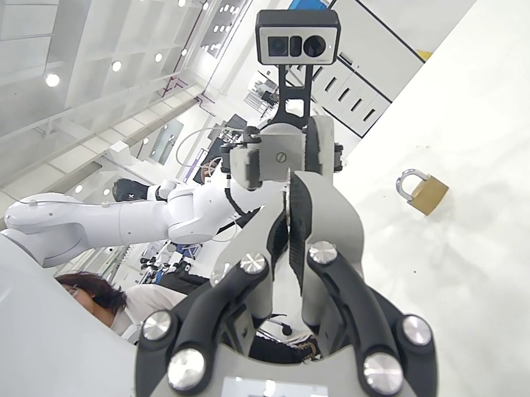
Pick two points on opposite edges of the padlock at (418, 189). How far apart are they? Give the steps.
Actual size ≈ 4.1 cm
Edges: (409, 204), (428, 175)
Apparent size = √((428 − 409)² + (204 − 175)²) = 35 px
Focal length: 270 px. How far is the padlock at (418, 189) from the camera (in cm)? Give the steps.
Distance from the camera = focal length × actual size / apparent size = 270 × 4.1 / 35 = 31.6 cm
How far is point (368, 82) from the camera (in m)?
2.13
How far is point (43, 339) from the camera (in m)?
0.32
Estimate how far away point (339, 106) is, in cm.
225.3
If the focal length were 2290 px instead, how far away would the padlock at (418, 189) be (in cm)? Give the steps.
Distance from the camera = focal length × actual size / apparent size = 2290 × 4.1 / 35 = 268.3 cm
